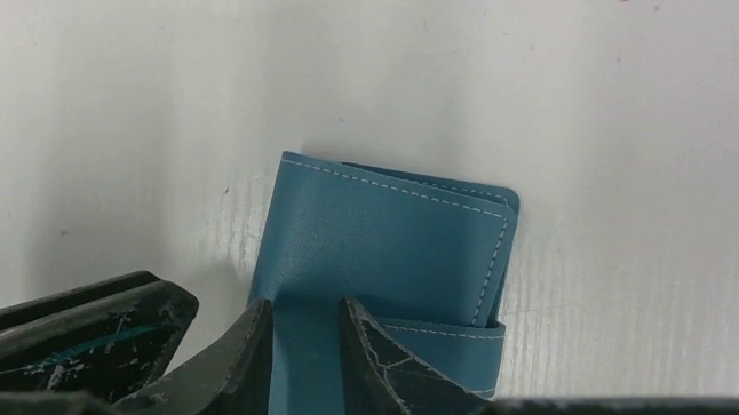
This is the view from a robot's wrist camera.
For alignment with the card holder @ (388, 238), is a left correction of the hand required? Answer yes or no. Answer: no
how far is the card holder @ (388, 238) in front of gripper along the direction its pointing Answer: about 1.7 cm
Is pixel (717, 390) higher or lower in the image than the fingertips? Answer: lower
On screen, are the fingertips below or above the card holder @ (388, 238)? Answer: below
